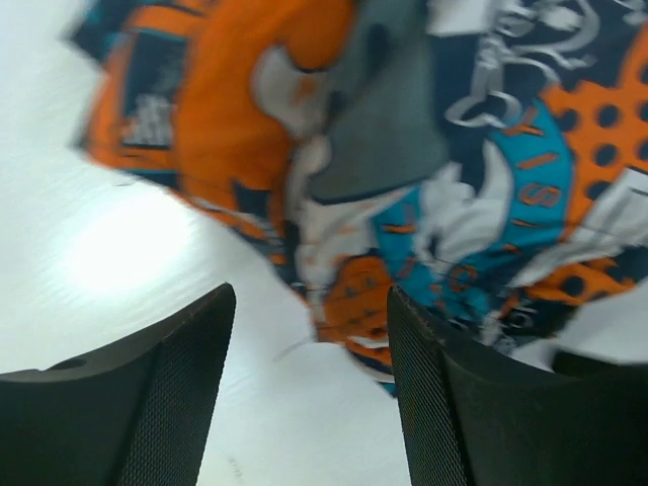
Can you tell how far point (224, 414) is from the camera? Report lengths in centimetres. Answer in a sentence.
Point (224, 414) sits 25.7 centimetres from the camera.
